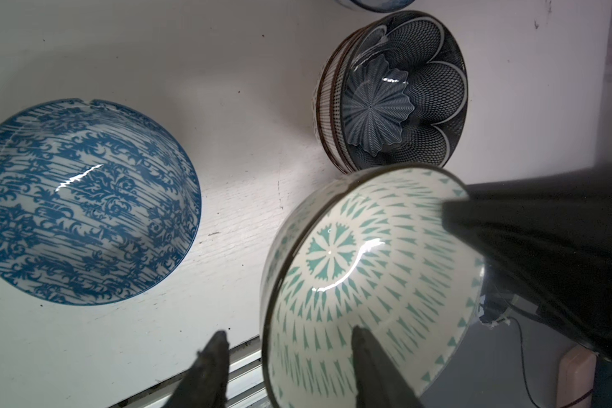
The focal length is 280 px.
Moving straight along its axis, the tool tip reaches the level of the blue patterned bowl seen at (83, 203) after 11.3 cm.
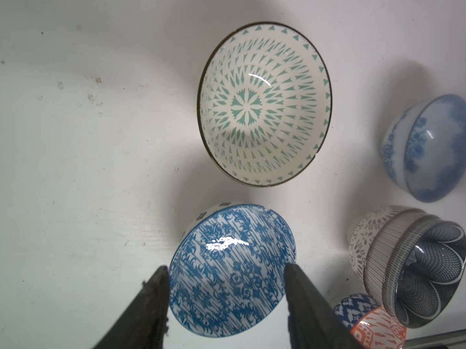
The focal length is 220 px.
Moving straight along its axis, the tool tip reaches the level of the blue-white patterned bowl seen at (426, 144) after 20.6 cm.
